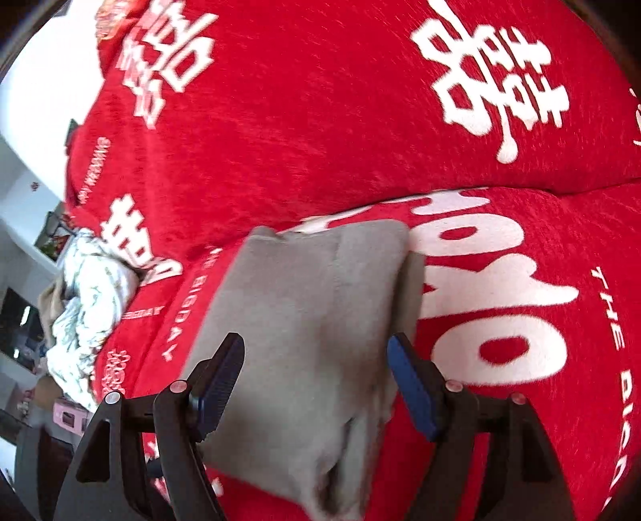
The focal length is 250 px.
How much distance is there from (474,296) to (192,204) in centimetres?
42.4

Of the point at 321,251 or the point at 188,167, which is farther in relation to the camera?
the point at 188,167

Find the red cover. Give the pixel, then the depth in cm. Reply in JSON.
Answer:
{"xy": [321, 120], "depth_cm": 23.9}

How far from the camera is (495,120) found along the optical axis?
0.560ft

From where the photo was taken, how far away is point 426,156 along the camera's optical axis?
9.30 inches

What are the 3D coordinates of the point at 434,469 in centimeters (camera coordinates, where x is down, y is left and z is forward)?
(4.8, -2.9, 4.0)

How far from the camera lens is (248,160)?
29.7 cm

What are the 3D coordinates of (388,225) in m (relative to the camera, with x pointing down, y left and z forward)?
(-0.048, -0.074, 0.239)

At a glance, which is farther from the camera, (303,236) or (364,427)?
(303,236)

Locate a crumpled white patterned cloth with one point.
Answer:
(88, 289)

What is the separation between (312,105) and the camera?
23.1 cm

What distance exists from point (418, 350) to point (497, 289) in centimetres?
9.1

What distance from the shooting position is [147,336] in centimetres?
48.0

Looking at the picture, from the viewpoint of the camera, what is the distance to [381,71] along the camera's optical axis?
0.187 metres

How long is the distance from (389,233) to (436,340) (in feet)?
0.367

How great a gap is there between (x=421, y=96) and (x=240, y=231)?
1.149ft

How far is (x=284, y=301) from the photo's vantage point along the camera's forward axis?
239 mm

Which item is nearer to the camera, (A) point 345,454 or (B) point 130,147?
(A) point 345,454

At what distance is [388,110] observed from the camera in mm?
210
